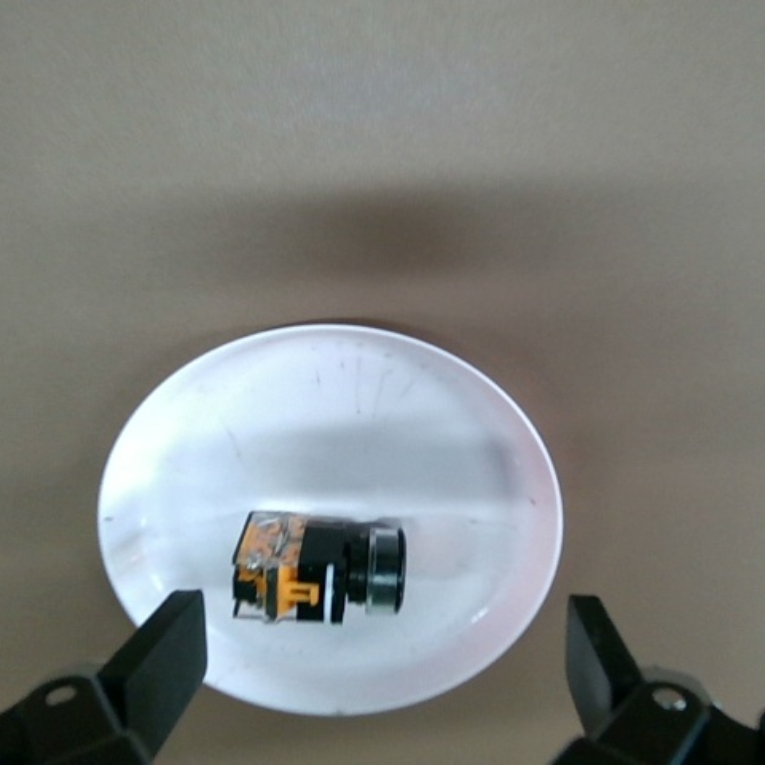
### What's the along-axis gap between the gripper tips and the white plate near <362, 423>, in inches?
3.6 in

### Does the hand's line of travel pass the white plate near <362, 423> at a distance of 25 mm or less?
nope

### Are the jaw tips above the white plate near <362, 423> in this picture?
nope

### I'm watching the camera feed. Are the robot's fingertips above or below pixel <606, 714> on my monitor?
above

